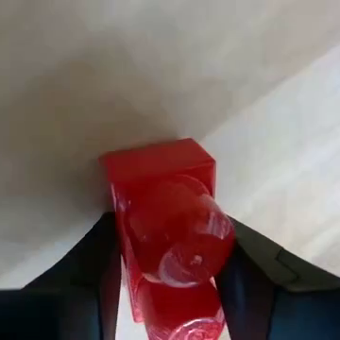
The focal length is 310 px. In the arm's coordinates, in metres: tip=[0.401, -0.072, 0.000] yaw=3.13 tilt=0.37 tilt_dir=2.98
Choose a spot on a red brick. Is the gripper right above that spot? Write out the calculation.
Red brick: pixel (167, 222)
Spot straight below the gripper: (154, 215)
Error right in the picture ≈ -0.013 m (measured in the arm's xy plane; from this camera angle, the point appears right of the landing spot)
Error up in the picture ≈ 0.021 m (measured in the arm's xy plane; from this camera angle, the point appears below the landing spot)
Picture right, in the arm's axes = (cos(yaw), sin(yaw)) = (cos(3.13), sin(3.13)) = (-1.000, 0.012)
Picture up, in the arm's axes = (-sin(yaw), cos(yaw)) = (-0.012, -1.000)
Move = error right × picture right + error up × picture up = -0.013 × (-1.000, 0.012) + 0.021 × (-0.012, -1.000) = (0.013, -0.021) m
Target = tip + move = (0.401, -0.072) + (0.013, -0.021) = (0.414, -0.093) m
Distance to move = √(0.013² + (-0.021)²) = 0.025 m
Lined up (within 0.02 m)? 0.025 ≥ 0.02, so no
